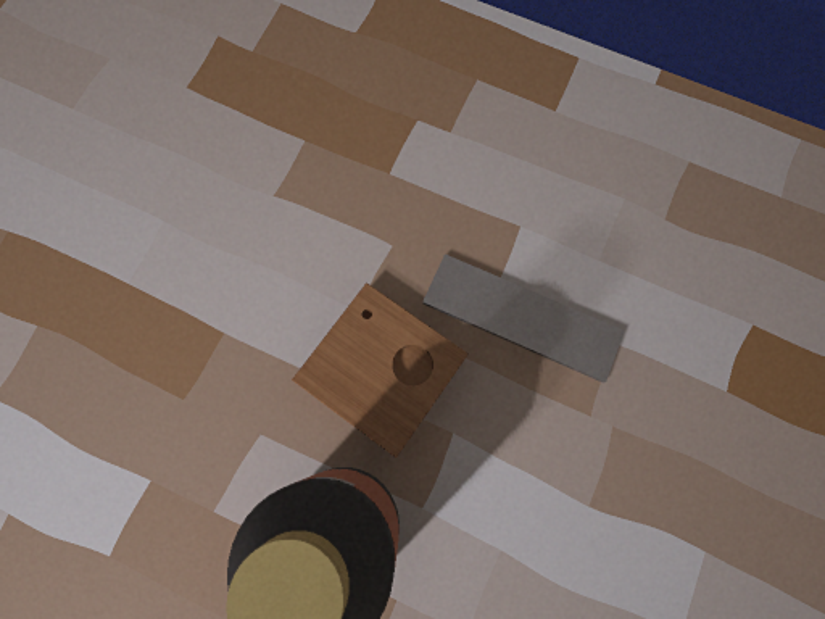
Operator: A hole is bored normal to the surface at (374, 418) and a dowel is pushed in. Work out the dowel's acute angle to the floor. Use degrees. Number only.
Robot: 90
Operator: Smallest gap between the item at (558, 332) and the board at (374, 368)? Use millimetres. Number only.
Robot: 10
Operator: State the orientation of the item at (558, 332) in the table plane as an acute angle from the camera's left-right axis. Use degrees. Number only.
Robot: 24
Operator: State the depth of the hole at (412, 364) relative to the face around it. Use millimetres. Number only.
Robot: 6
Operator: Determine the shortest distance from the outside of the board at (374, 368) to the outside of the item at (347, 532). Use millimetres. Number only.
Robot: 13
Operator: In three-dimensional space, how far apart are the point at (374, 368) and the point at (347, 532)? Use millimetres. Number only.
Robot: 101
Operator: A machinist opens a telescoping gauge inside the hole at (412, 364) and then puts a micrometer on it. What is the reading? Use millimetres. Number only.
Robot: 20
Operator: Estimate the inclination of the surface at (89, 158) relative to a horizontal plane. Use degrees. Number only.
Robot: 0
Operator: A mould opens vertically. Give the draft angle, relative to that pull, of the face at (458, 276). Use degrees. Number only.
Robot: 90
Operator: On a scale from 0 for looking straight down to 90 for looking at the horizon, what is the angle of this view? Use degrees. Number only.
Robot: 14
